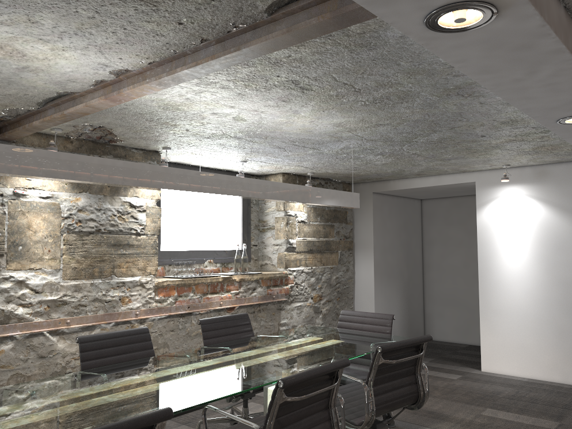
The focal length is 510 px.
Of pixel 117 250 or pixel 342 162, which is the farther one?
pixel 342 162

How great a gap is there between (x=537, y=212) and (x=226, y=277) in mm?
3173

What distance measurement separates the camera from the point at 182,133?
3.65 meters

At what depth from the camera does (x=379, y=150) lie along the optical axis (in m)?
4.33

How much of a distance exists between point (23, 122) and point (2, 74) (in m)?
0.85

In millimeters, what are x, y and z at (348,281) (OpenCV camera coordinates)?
(777, 835, 6383)

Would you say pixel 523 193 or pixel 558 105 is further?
pixel 523 193

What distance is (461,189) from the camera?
631 centimetres

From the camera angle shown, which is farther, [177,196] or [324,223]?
[324,223]

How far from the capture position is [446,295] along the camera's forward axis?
23.4 ft

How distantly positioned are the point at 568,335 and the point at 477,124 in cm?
273

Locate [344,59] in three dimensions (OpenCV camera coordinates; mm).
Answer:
(255, -672, 2212)

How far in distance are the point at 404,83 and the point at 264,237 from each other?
11.1 ft

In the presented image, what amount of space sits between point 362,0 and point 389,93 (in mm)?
1364

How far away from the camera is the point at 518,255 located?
5252mm

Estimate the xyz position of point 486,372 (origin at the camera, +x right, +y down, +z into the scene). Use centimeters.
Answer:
(212, 167, 540)

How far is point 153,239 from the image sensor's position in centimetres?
424

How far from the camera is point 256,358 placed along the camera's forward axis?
2905 millimetres

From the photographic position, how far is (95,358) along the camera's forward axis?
2.94m

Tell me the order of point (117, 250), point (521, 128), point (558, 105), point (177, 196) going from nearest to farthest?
point (558, 105) → point (521, 128) → point (117, 250) → point (177, 196)

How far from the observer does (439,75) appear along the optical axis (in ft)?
7.95

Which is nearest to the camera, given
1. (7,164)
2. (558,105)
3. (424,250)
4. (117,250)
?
(7,164)

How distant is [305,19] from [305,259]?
420cm
